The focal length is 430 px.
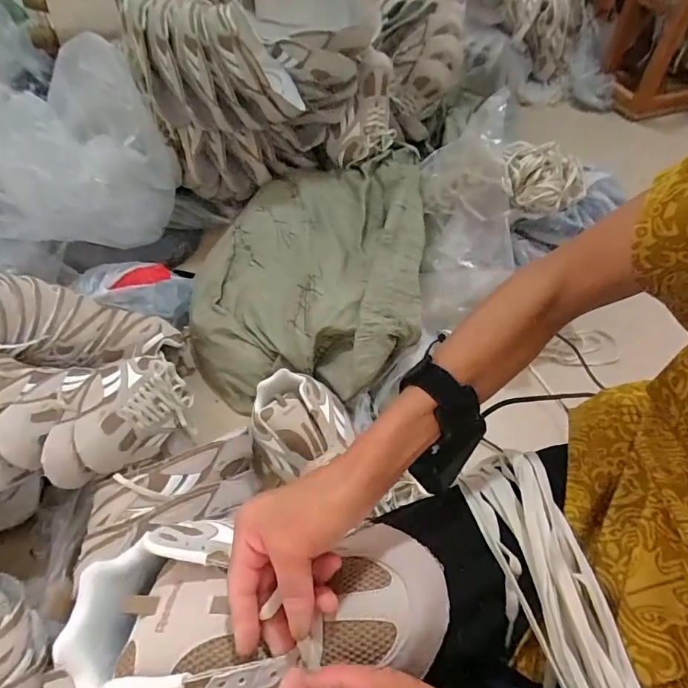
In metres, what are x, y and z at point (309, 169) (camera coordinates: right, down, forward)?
(-0.083, -0.422, 1.048)

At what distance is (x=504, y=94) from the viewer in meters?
0.887

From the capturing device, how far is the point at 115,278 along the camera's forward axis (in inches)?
36.71

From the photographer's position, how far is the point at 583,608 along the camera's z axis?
0.892 ft

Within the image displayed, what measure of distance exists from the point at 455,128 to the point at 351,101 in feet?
1.202

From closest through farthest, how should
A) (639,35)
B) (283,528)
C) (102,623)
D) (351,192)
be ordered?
(283,528), (102,623), (351,192), (639,35)

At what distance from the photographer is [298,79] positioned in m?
0.927

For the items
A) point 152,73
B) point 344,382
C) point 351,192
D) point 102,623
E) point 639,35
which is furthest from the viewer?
point 639,35

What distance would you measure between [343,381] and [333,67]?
64.7 cm

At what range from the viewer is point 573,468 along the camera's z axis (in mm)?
329

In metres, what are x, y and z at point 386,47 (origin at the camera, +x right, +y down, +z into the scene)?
(0.115, -0.799, 1.168)

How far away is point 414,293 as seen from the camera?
2.654ft

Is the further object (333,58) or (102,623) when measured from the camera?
(333,58)

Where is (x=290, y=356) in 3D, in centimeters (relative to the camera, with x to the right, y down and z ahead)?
(-9.7, 2.4, 79.2)

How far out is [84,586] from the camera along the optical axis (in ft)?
1.013

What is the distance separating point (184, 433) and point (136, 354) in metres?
0.169

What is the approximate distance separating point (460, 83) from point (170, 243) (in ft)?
3.054

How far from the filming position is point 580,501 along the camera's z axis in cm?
31.1

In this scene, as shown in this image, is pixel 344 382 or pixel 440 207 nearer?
pixel 344 382

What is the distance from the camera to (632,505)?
29.5 cm

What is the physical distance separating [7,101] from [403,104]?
94.1cm

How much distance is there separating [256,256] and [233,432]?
375mm

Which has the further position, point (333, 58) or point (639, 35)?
point (639, 35)
